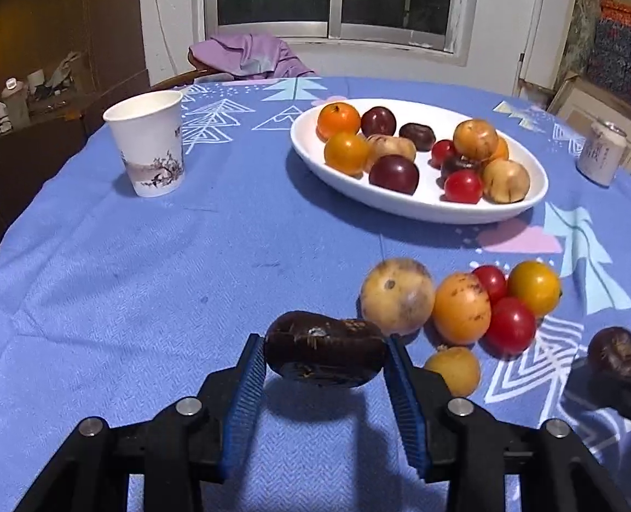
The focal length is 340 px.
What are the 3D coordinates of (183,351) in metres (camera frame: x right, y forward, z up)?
(-0.073, 0.169, -0.052)

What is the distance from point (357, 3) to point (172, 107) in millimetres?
1373

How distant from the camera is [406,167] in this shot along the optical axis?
23.8 centimetres

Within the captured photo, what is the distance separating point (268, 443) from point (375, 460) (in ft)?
0.160

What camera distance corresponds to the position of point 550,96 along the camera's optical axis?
123.5cm

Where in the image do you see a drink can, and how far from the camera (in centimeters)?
(602,153), 32.7 centimeters

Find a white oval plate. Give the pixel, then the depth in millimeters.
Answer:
(504,211), 215 millimeters

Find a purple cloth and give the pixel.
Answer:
(247, 56)

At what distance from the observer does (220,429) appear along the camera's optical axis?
70 millimetres

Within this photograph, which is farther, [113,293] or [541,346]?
[113,293]

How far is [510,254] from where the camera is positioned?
9.23 inches

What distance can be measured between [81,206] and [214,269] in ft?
0.564

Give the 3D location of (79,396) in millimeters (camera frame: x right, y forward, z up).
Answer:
(-130, 139, -77)

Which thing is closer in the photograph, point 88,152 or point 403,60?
point 88,152

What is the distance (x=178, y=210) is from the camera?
265mm

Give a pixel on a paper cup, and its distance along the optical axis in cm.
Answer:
(146,141), 24.3 cm

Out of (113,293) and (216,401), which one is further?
(113,293)

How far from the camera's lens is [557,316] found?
18.8 centimetres

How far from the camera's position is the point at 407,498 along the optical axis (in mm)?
115

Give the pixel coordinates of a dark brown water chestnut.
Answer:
(325,347)

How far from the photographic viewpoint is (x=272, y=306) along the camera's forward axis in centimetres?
19.5

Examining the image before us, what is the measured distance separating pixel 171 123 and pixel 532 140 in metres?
0.512
